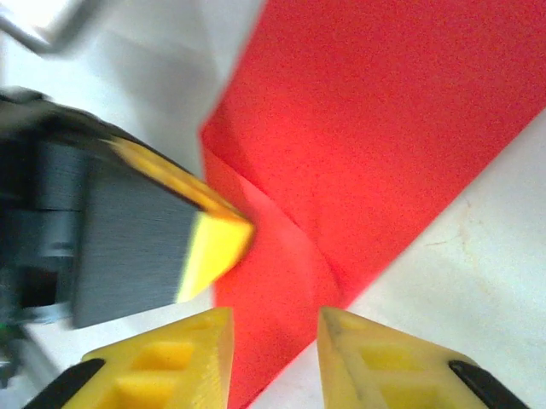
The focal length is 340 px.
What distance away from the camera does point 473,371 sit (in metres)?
0.060

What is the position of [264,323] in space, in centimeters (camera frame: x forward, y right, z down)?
(14.7, -0.3, 5.2)

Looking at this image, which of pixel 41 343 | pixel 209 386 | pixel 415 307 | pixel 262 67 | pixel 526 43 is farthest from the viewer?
pixel 41 343

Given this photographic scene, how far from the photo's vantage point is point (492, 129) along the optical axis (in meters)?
0.097

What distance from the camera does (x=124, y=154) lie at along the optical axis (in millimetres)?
106

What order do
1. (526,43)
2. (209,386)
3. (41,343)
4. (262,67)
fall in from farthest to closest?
(41,343) > (262,67) > (526,43) > (209,386)

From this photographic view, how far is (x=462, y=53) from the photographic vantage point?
0.098 meters

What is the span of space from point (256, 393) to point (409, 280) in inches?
3.59

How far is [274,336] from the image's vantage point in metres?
0.145

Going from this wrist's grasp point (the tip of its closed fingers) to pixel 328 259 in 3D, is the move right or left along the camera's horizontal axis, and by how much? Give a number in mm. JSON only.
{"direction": "right", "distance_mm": 21}

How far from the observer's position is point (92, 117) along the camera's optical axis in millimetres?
123

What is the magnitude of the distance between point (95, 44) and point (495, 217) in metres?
0.211

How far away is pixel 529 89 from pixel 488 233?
0.138 feet

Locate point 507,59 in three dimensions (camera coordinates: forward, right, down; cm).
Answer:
(9.3, 6.6, -4.1)

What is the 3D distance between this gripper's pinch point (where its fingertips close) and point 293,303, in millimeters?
45

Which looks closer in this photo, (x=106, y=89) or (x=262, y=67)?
(x=262, y=67)

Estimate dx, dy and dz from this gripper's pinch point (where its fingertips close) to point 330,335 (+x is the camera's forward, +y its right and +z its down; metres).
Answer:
(-0.019, 0.012, -0.004)

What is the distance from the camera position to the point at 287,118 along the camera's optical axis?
13.1 centimetres

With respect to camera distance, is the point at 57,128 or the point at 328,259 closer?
the point at 57,128

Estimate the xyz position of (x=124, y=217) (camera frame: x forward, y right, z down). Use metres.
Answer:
(0.098, -0.043, 0.004)

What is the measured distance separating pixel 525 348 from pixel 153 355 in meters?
0.105

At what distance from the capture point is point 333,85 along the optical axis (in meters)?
0.120

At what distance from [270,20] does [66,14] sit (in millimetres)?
71

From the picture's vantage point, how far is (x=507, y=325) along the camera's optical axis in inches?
3.95

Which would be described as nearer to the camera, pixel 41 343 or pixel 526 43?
pixel 526 43

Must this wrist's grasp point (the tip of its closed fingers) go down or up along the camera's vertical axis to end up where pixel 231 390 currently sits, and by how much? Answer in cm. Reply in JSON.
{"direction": "down", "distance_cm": 5.6}

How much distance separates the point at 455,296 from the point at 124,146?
0.399ft
